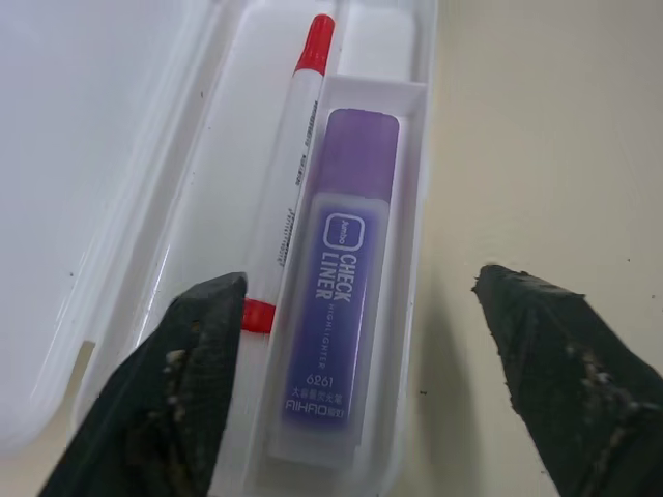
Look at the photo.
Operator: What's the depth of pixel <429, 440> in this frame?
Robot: Approx. 121 mm.
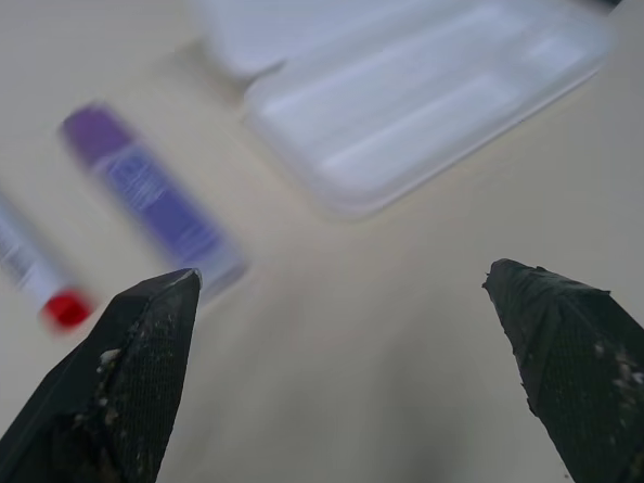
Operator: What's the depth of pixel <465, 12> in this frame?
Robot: Approx. 294 mm.
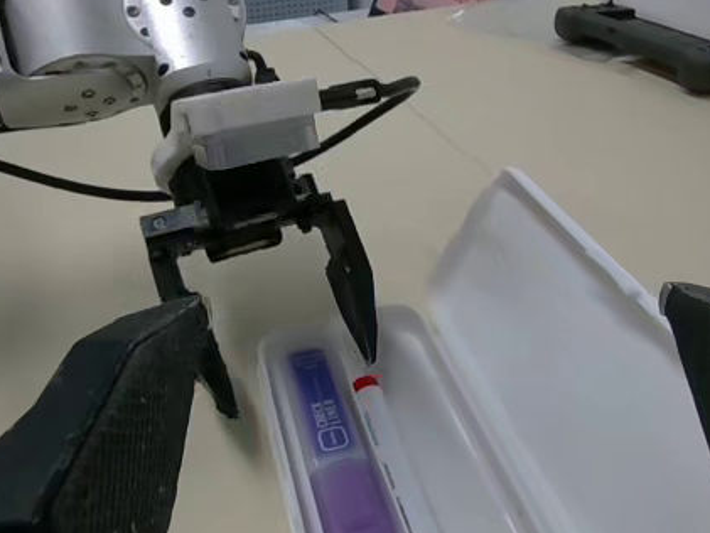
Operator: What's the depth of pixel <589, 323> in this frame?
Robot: Approx. 260 mm.
